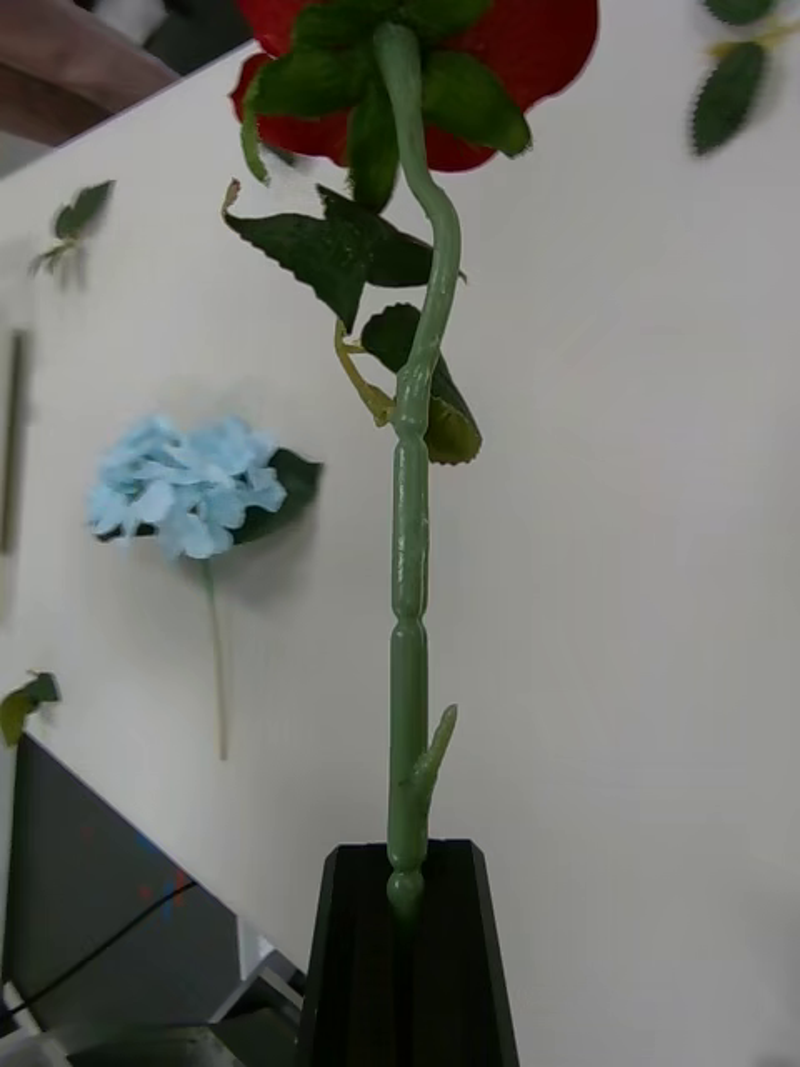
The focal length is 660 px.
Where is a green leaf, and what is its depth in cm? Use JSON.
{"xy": [732, 90], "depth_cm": 29.9}
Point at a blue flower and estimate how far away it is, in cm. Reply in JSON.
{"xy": [192, 494], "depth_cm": 47.0}
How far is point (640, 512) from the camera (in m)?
0.331
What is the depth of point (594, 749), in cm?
34.7
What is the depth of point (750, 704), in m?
0.298
